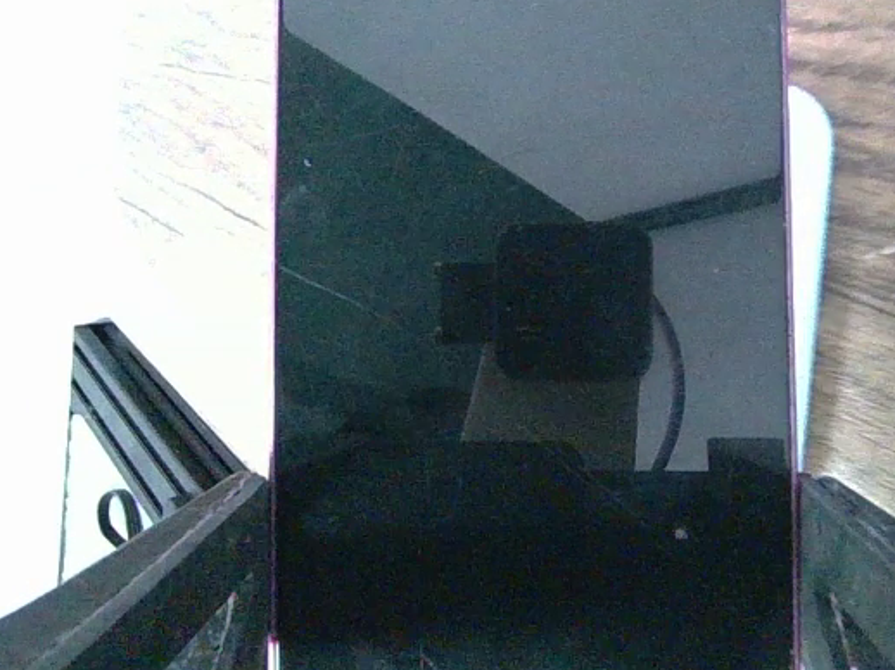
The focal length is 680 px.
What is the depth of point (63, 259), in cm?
48.9
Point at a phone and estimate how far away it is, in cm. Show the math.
Location: (536, 455)
Opposite edges: (275, 295), (787, 295)
Size in pixels = 787 - 275 = 512 px
True size ≈ 6.7 cm
Distance = focal length · true size / size in pixels = 680 · 6.7 / 512 = 8.9 cm
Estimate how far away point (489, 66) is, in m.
0.089
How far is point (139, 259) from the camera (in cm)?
41.1
